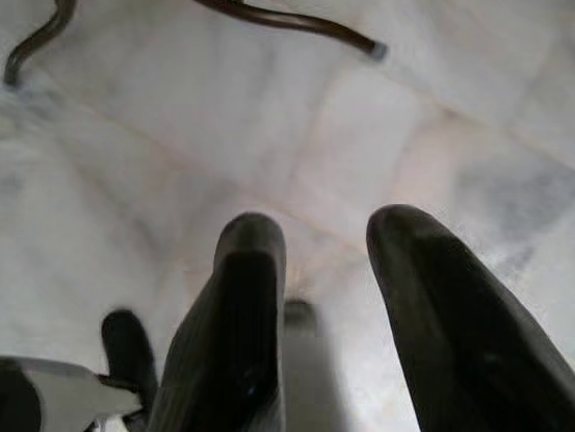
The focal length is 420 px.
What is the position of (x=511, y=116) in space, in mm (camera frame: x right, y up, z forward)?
(341, 153, 645)

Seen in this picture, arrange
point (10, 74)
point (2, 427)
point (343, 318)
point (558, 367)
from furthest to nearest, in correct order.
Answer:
point (10, 74) → point (343, 318) → point (2, 427) → point (558, 367)

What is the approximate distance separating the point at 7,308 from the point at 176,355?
0.770 metres

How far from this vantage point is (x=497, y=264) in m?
0.625

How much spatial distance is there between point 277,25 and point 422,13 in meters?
0.267

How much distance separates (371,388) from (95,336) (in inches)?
16.95

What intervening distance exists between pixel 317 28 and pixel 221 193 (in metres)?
0.279

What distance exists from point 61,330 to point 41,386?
0.326 m

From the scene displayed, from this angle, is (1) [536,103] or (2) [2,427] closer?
(2) [2,427]

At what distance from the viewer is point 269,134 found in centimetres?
67.1

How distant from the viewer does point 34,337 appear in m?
0.671

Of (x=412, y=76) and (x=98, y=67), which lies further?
(x=98, y=67)

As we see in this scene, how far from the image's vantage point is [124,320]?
0.644 metres

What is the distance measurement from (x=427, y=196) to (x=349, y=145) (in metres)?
0.141

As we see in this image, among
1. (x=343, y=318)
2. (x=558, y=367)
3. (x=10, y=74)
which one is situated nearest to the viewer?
(x=558, y=367)

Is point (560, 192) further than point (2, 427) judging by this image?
Yes

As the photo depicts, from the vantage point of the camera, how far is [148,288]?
0.656 meters

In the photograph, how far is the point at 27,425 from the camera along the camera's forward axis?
351 mm

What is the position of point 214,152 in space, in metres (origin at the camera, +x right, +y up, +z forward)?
(-0.118, 0.102, 0.678)

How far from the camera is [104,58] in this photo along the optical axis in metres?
0.769

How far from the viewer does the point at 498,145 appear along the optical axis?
63.9cm

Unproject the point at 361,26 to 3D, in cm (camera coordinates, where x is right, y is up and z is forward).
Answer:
(11.7, 30.1, 67.0)

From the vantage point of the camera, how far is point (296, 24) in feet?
1.834
